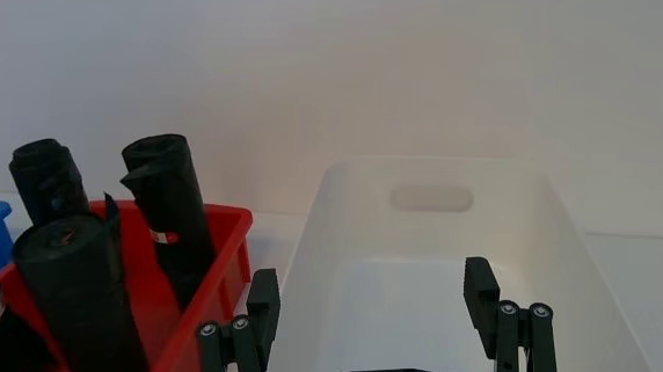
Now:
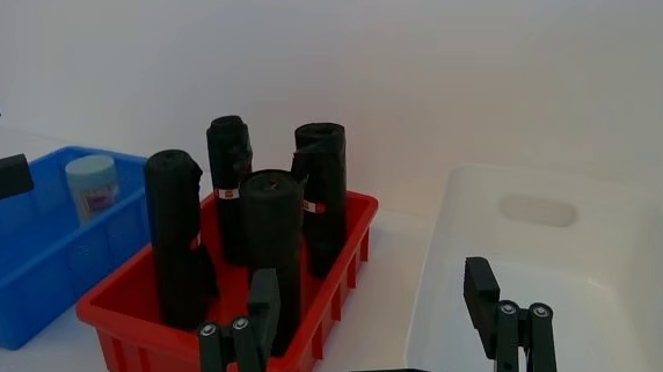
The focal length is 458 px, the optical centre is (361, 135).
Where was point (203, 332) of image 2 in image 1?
on the gripper
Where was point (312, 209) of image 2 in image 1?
[163, 239]
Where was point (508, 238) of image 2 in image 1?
[402, 231]
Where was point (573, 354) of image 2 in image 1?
[474, 355]
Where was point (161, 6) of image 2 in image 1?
out of view
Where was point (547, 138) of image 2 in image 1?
[434, 116]
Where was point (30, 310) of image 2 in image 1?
out of view
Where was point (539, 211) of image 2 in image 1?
[431, 199]
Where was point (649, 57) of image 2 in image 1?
[526, 17]
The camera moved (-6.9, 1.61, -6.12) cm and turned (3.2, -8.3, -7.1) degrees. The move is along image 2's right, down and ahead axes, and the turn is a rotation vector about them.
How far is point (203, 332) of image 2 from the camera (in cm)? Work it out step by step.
In image 1: it moves with the camera, so can't triangulate
Depth by eye ≈ 13.8 cm
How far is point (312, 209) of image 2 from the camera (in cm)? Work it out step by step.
In image 1: (163, 239)
Lens distortion: small
With the camera's turn undone = (163, 239) rotated by (-3.2, 8.3, 7.1) degrees = (223, 240)
Disparity in x = 223 - 312 = -89 px
Pixels from centre = 223 - 361 = -138 px
Depth = (focal length * move right - pixels from centre * move ahead) / disparity = (458 * (-6.9) - (-138) * (-6.12)) / (-89) = (-3160.2 - 844.56) / (-89) = -4004.76 / (-89) = 45.0 cm
